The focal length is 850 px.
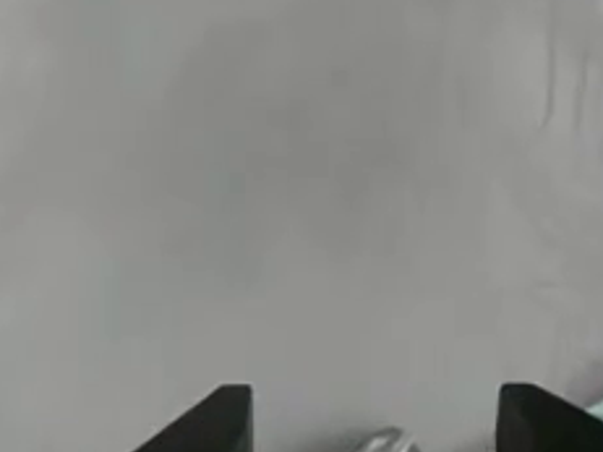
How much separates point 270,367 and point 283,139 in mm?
59

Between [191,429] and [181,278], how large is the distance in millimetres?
101

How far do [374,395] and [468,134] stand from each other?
100 mm

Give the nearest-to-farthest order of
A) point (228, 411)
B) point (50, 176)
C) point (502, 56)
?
point (228, 411), point (50, 176), point (502, 56)

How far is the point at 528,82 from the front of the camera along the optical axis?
1.025 ft

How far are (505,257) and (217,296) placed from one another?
12.0cm

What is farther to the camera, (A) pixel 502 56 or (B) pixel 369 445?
(A) pixel 502 56

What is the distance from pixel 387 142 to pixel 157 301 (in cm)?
9.6

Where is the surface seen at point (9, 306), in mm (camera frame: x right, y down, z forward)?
(-55, 15, 158)

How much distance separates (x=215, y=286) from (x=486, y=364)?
0.10 m

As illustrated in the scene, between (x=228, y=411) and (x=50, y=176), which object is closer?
(x=228, y=411)

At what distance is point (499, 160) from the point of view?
0.29m

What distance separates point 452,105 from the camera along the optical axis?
276 millimetres

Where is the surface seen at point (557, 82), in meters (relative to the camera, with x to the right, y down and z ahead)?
(0.098, -0.055, 0.328)

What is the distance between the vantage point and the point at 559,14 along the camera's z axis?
1.122 ft

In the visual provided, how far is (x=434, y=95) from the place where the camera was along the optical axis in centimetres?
27.0

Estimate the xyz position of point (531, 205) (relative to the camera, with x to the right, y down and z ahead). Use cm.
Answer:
(8.0, -0.7, 29.6)

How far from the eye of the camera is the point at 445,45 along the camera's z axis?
280 millimetres

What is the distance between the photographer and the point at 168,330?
182 millimetres

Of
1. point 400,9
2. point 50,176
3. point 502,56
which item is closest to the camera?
point 50,176

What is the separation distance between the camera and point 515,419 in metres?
0.10

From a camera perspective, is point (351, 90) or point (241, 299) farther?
point (351, 90)

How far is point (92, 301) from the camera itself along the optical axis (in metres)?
0.17
